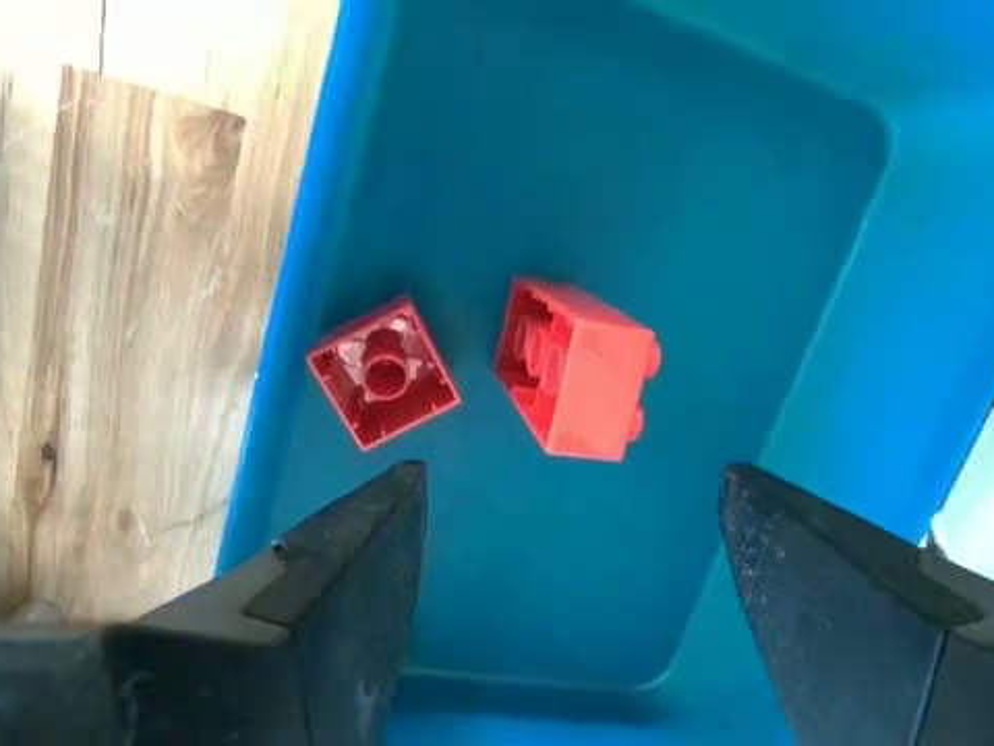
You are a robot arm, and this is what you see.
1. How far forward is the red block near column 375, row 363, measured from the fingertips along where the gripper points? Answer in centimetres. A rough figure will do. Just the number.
8
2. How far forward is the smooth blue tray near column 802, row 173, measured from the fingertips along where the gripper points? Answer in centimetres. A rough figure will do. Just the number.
13
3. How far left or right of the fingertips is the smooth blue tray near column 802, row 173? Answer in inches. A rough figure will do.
right 3
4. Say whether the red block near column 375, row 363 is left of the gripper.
yes
